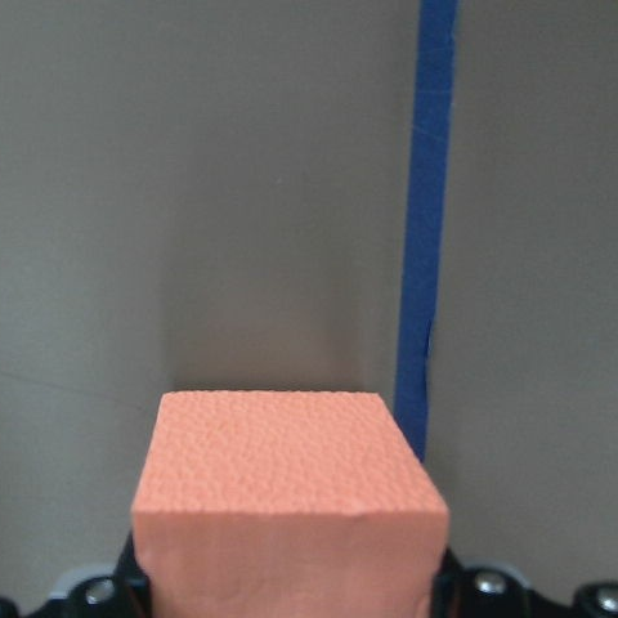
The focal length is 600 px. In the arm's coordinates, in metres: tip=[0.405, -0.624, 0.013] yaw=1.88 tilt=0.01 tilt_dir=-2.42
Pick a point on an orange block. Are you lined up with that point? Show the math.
Orange block: pixel (286, 505)
Going straight down, the gripper lands at: (272, 505)
Error right in the picture ~ 0.000 m
Error up in the picture ~ 0.025 m
Picture right, in the arm's axes = (cos(yaw), sin(yaw)) = (cos(1.88), sin(1.88)) = (-0.304, 0.953)
Picture up, in the arm's axes = (-sin(yaw), cos(yaw)) = (-0.953, -0.304)
Move = error right * picture right + error up * picture up = 0.000 * (-0.304, 0.953) + 0.025 * (-0.953, -0.304) = (-0.024, -0.008) m
New position = tip + move = (0.405, -0.624) + (-0.024, -0.008) = (0.381, -0.632) m
Distance to move = sqrt((-0.024)**2 + (-0.008)**2) = 0.025 m
Lined up (within 0.02 m)? 0.025 >= 0.02, so no
